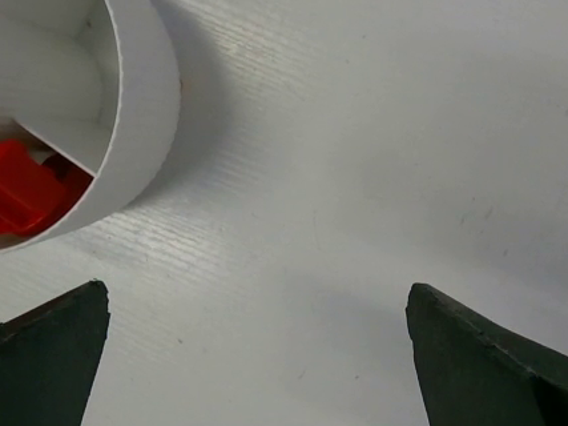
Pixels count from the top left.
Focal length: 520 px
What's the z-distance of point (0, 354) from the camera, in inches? 3.6 in
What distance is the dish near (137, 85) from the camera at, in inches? 8.3 in
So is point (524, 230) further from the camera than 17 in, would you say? no
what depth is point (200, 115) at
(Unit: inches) 11.5 in
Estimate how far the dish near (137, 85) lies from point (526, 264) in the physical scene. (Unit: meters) 0.214 m
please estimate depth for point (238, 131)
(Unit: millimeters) 291 mm
